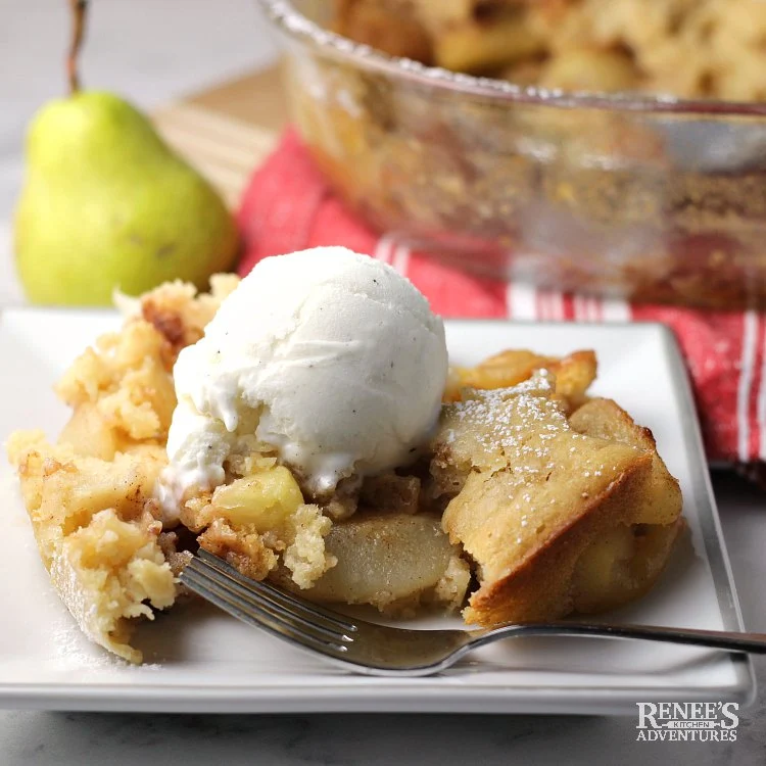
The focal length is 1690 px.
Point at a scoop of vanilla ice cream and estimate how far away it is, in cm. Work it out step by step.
Position in the image: (310, 372)
Endpoints: (172, 425), (441, 323)
Size in pixels = sqrt((441 - 172)**2 + (425 - 323)**2) = 288 px
Real size ~ 6.4 cm
Depth = focal length * real size / size in pixels = 1690 * 6.4 / 288 = 37.6 cm
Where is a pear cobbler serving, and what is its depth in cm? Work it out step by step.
Position in the image: (335, 458)
Endpoints: (18, 432), (677, 488)
Size in pixels = sqrt((677 - 18)**2 + (488 - 432)**2) = 661 px
Real size ~ 14.5 cm
Depth = focal length * real size / size in pixels = 1690 * 14.5 / 661 = 37.1 cm
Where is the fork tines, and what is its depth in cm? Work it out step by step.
Position in the image: (269, 606)
Endpoints: (185, 567), (350, 642)
Size in pixels = sqrt((350 - 185)**2 + (642 - 567)**2) = 181 px
Real size ~ 3.7 cm
Depth = focal length * real size / size in pixels = 1690 * 3.7 / 181 = 34.5 cm
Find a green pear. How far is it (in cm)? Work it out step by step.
Position in the image: (112, 207)
Endpoints: (27, 148), (212, 273)
Size in pixels = sqrt((212 - 27)**2 + (273 - 148)**2) = 223 px
Real size ~ 7.2 cm
Depth = focal length * real size / size in pixels = 1690 * 7.2 / 223 = 54.6 cm
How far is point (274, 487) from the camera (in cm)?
36.2
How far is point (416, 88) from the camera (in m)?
0.500
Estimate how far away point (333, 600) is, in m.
0.359
